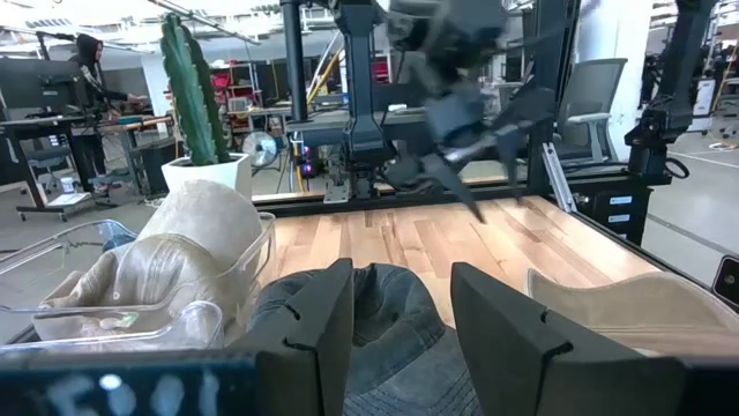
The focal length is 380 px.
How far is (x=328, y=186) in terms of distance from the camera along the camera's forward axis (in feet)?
2.279

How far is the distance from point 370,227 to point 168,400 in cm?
52.5

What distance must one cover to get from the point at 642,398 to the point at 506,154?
1.216 feet

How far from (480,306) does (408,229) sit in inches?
18.04

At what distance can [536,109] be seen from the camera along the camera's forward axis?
1.352 feet

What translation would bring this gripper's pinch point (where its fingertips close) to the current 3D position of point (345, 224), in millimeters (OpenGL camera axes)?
(-51, -2, -461)

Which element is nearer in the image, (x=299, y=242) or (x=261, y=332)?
(x=261, y=332)

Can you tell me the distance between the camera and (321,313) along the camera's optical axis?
0.071m

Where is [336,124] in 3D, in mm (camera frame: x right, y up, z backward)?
(-66, 158, -680)

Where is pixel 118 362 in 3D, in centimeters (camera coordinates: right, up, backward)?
(-2.4, -1.4, -3.5)

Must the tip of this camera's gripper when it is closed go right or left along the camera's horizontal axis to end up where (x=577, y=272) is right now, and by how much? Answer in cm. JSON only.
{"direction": "right", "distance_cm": 21.7}

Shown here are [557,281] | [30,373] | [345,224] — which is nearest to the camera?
[30,373]

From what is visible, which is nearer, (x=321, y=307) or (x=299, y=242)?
(x=321, y=307)

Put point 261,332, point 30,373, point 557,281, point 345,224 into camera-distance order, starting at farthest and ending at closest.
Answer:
point 345,224 → point 557,281 → point 261,332 → point 30,373

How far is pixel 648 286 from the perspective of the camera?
0.376 m

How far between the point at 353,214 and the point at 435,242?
16.1cm

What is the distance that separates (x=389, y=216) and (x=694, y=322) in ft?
1.242

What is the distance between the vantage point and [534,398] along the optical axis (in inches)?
2.50

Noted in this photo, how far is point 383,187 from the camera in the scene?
2.187 feet

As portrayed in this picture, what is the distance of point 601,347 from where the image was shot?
6.1 cm

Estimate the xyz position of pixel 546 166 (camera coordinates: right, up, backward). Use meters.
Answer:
(0.285, 0.072, -0.609)

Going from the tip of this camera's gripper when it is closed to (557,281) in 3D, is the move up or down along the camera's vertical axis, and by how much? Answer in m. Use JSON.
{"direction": "down", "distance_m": 0.056}

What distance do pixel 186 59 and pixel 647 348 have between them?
0.613m

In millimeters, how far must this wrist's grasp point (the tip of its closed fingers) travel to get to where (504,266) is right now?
354

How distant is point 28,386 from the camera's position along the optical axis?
0.035 m

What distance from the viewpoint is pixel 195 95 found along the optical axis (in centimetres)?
52.4
